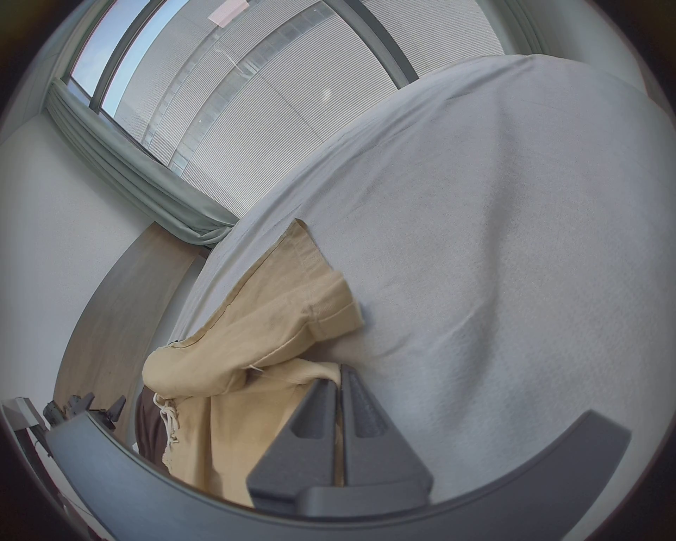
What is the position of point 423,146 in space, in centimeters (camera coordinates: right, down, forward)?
(10.2, -14.7, 17.7)

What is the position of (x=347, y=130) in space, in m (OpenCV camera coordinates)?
(0.039, -0.530, 0.586)

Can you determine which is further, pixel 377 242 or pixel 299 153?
pixel 299 153

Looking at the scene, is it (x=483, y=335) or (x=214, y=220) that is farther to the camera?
(x=214, y=220)

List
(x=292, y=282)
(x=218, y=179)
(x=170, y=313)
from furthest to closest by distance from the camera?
1. (x=218, y=179)
2. (x=170, y=313)
3. (x=292, y=282)

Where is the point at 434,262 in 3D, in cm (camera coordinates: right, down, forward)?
(5.6, -0.5, 9.8)

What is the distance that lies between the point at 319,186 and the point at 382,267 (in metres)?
0.257

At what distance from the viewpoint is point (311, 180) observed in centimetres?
40.1

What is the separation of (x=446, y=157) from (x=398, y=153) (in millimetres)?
81

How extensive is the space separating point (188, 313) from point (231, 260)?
0.387 m

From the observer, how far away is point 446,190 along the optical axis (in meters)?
0.119

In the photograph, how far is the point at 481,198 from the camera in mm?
95

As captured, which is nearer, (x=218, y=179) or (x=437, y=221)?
(x=437, y=221)

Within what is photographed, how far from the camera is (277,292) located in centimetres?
19.7

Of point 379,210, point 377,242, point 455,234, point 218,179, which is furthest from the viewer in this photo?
point 218,179

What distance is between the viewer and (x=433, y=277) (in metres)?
0.094

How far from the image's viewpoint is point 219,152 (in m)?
0.863

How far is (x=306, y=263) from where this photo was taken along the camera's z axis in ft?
0.621

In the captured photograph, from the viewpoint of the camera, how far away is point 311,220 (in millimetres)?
250

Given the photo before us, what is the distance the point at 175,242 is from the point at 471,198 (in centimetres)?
144.0

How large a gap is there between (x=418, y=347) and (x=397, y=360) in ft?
0.041

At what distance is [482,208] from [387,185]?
0.106 m

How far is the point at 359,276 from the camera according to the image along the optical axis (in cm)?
13.1
